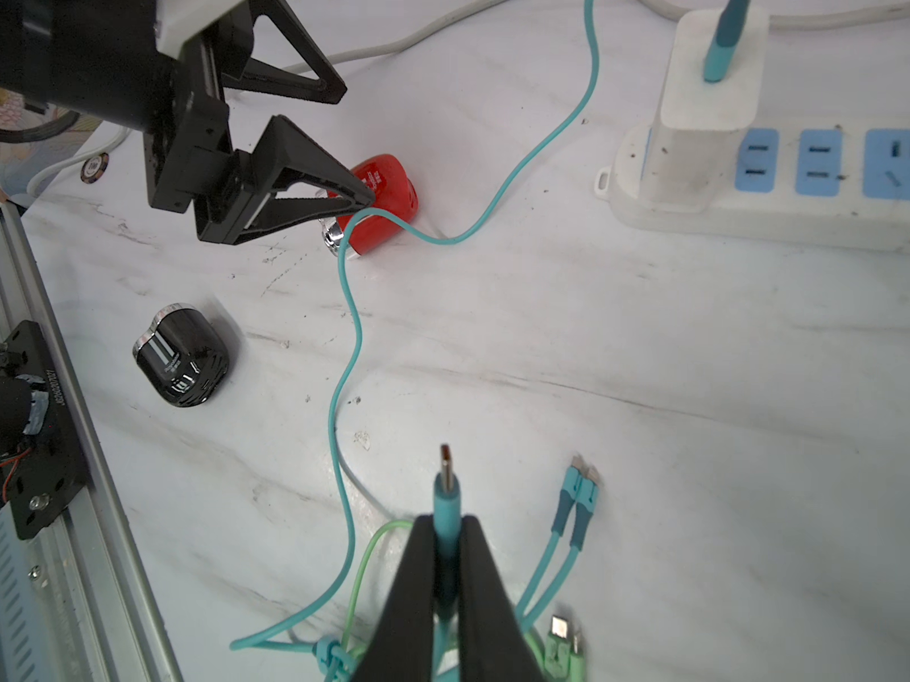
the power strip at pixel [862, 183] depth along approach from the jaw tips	118 mm
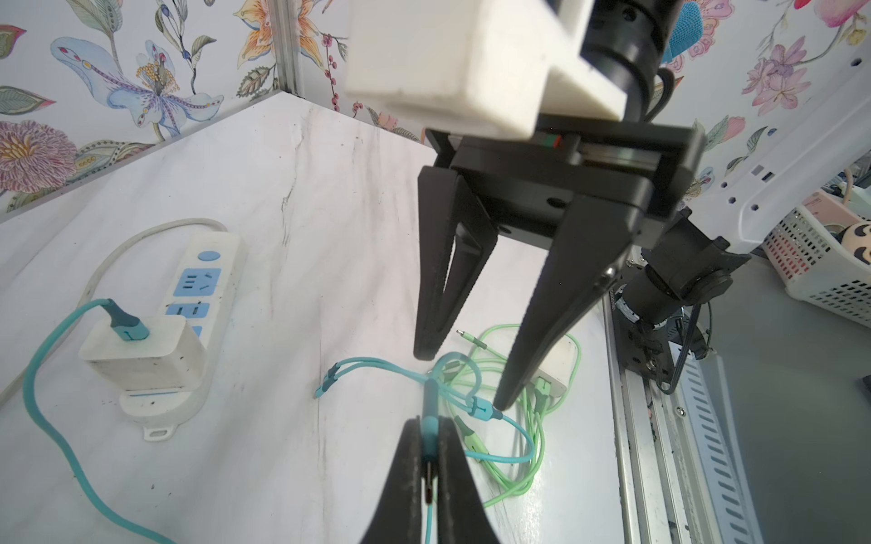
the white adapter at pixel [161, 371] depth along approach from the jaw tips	101 mm
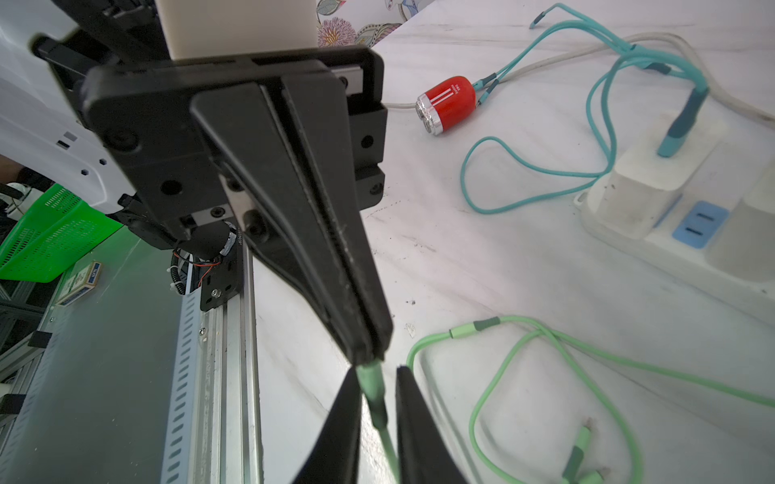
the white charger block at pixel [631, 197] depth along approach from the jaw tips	98 mm
